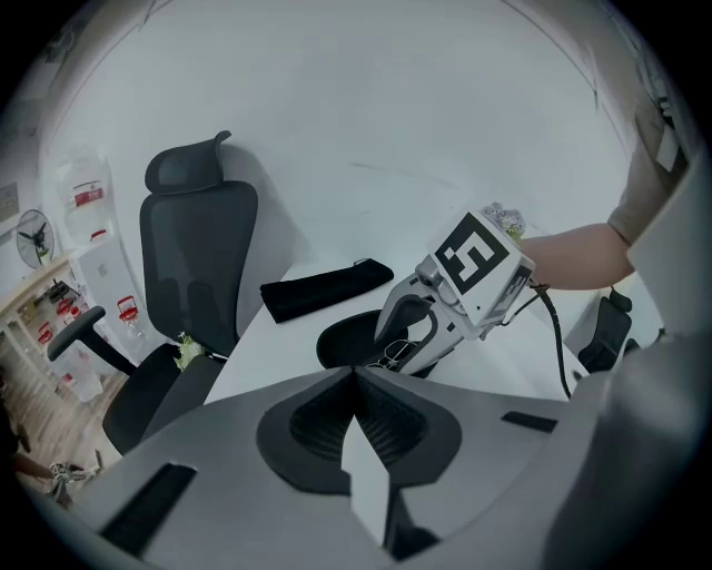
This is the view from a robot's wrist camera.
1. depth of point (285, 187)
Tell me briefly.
In camera coordinates, point (285, 187) has a depth of 43.0 cm.
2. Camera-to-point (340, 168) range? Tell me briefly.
The camera is separated from point (340, 168) by 41.3 cm.
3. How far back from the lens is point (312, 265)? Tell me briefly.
From the lens, point (312, 265) is about 52.5 cm away.
